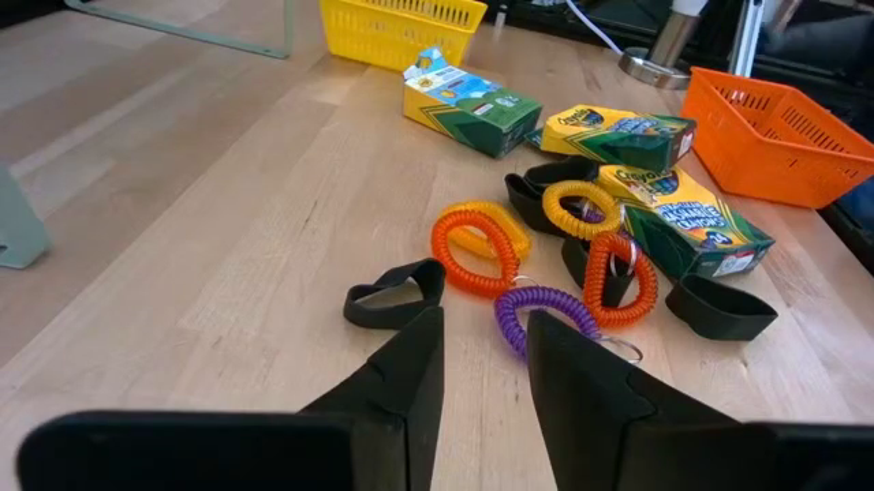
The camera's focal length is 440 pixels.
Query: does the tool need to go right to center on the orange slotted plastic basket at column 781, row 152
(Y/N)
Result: Y
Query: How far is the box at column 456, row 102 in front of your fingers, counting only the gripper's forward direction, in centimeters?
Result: 33.5 cm
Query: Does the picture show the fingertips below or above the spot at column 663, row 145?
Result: below
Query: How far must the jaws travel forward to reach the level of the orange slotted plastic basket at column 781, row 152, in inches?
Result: 12.4 in
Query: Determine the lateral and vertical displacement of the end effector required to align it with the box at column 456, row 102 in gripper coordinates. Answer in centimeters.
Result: right: 0.3 cm and up: 4.3 cm
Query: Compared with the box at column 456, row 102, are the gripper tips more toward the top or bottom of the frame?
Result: bottom
